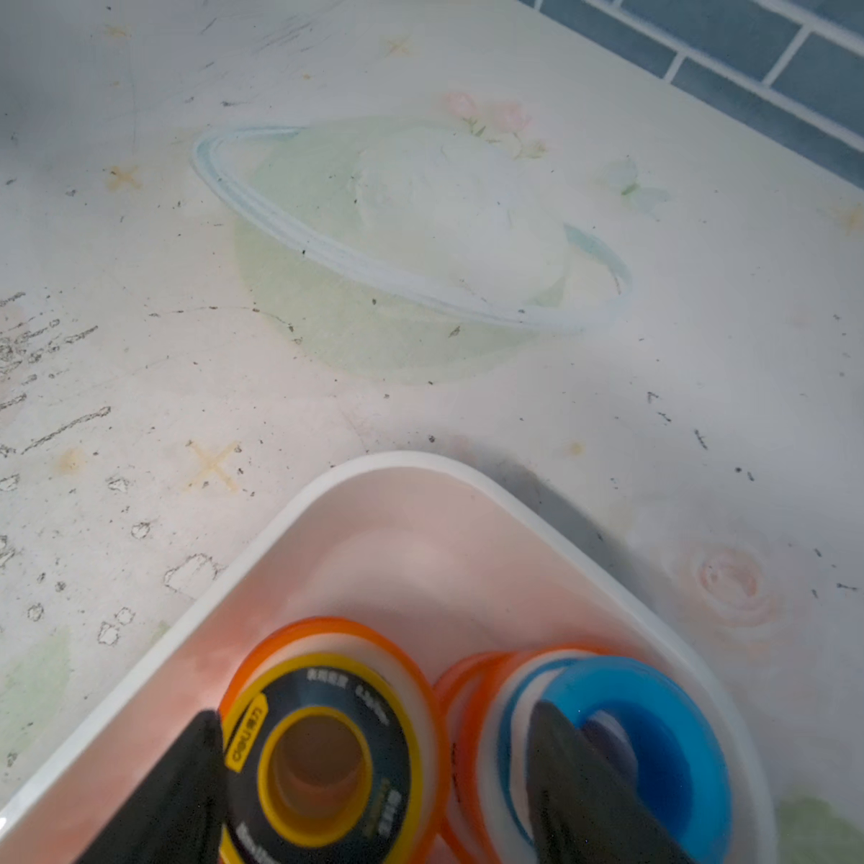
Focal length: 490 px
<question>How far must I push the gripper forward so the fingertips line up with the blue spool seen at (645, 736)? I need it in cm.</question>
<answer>2.9 cm in the pointing direction.</answer>
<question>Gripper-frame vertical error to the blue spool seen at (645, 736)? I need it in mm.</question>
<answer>Go 44 mm down.</answer>
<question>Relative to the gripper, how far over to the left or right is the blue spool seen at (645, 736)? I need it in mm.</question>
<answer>From here, 81 mm to the right.</answer>
